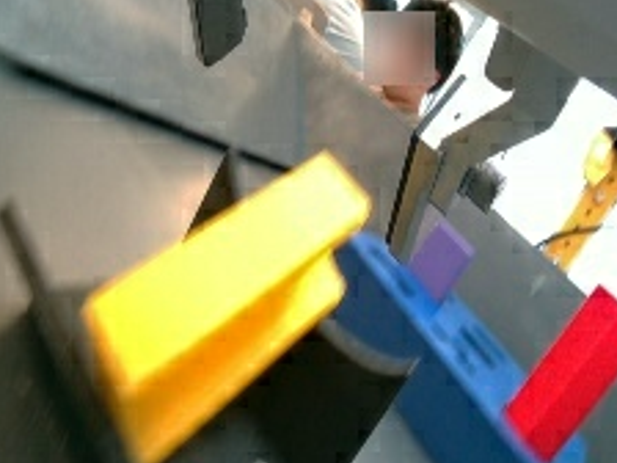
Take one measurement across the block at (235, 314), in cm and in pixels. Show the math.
True span ≈ 5.7 cm
Edges: (174, 246), (274, 357)
Span in the image = sqrt((274 - 174)^2 + (357 - 246)^2) = 149 px
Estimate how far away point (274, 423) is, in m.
0.199
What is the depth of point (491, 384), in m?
0.352
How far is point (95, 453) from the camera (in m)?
0.150
